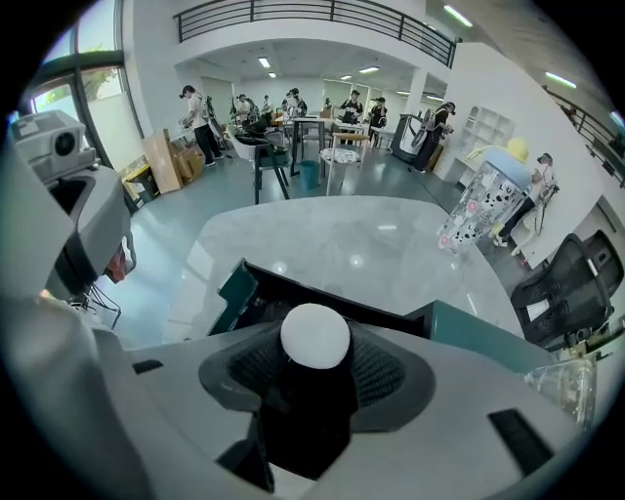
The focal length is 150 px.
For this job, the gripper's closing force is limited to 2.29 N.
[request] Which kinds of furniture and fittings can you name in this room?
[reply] There are tables, chairs, a white shelf unit, ceiling lights, large windows and an upper-level railing.
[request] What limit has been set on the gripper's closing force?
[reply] The closing force is limited to 2.29 N.
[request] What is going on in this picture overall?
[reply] A wide, fisheye view shows a bright indoor space where several people in dark tops and caps are standing around, some near tables at the back. In the foreground is a pale, glossy table with a patterned bottle-like container on it, and parts of a grey device fill the bottom of the view. A railing runs along an upper level above the room.
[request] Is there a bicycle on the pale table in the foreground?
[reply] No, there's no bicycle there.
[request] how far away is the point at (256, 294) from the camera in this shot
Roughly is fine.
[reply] Close to 0.16 meters.
